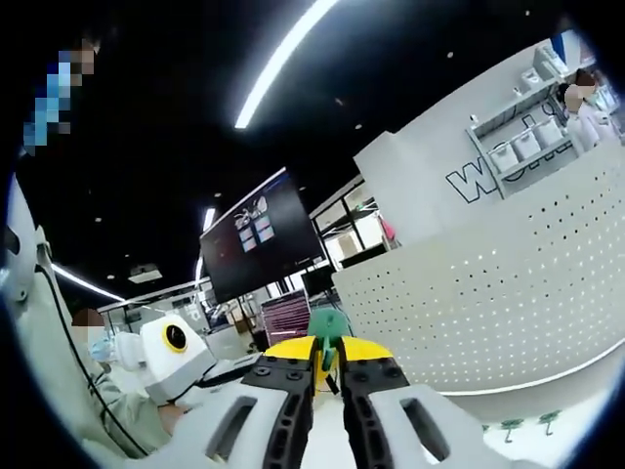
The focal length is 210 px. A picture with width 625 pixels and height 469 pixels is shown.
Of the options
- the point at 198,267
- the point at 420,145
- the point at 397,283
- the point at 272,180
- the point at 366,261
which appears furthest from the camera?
the point at 198,267

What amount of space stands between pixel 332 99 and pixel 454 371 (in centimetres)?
245.1

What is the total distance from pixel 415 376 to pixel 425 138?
287.5 cm

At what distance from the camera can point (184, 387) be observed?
0.10m

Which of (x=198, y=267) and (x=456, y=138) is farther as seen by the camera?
(x=198, y=267)

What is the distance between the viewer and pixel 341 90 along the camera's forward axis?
70.93 inches

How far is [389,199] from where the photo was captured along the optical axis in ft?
9.26

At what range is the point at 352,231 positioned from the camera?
4325 mm

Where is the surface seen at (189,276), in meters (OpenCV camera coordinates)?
(-3.543, 0.933, 4.542)

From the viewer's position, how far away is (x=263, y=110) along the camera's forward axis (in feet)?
5.81

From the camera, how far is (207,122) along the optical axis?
156.7 cm

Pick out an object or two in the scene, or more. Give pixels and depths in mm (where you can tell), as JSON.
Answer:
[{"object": "small green plastic hook assembly", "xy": [327, 325], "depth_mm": 114}, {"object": "mounting plate", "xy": [508, 303]}, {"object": "large dark wall monitor", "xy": [262, 246], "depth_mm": 729}]

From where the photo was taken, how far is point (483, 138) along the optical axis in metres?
1.74

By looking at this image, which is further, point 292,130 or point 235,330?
point 235,330

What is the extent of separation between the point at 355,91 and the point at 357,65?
362mm

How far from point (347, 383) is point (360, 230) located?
13.464 ft

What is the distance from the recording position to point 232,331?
3243 mm

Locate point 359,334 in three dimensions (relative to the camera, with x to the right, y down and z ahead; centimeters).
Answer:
(8.8, 23.7, 47.9)
